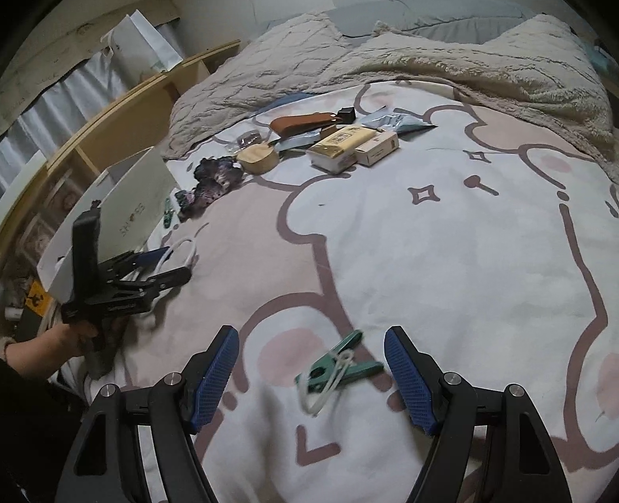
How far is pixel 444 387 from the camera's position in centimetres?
6.5

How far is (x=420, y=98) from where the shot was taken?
1.035 ft

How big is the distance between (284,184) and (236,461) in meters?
0.283

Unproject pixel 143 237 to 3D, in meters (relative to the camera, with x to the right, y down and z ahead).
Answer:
(-0.287, -0.029, 0.354)

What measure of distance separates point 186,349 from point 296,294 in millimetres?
108

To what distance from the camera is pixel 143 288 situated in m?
0.204

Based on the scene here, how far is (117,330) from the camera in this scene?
22.0cm

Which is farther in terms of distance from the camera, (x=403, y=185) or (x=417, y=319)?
(x=403, y=185)

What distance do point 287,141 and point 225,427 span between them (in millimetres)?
339

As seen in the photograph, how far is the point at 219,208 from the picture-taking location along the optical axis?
0.322 meters

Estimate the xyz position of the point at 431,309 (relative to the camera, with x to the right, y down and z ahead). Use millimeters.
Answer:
(75, 35, 135)

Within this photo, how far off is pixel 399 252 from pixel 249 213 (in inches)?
7.07

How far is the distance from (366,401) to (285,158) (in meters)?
0.324

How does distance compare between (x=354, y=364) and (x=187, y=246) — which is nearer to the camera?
(x=354, y=364)

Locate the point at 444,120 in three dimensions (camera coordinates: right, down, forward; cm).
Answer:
(18.8, -18.9, 27.1)

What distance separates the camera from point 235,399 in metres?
0.135

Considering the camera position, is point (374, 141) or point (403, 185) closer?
point (403, 185)

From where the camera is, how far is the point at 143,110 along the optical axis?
0.823m

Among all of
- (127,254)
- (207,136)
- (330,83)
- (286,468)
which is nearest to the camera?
(286,468)

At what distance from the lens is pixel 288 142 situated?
1.059 feet

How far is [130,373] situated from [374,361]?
0.241m

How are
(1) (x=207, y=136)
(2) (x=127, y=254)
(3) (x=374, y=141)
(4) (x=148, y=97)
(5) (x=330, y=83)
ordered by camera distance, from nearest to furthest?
(3) (x=374, y=141), (2) (x=127, y=254), (5) (x=330, y=83), (1) (x=207, y=136), (4) (x=148, y=97)

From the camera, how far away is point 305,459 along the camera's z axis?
0.325 feet
